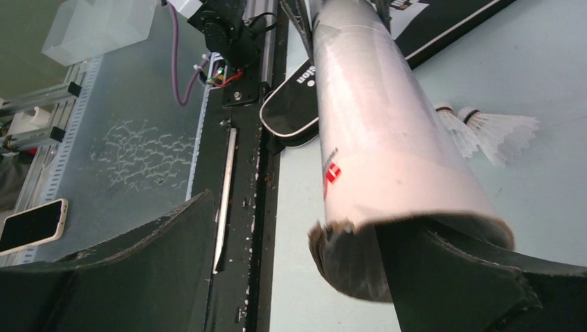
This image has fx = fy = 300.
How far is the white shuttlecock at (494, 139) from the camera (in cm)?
33.1
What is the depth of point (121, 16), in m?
0.683
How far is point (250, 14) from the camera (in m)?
0.603
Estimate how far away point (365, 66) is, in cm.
16.3
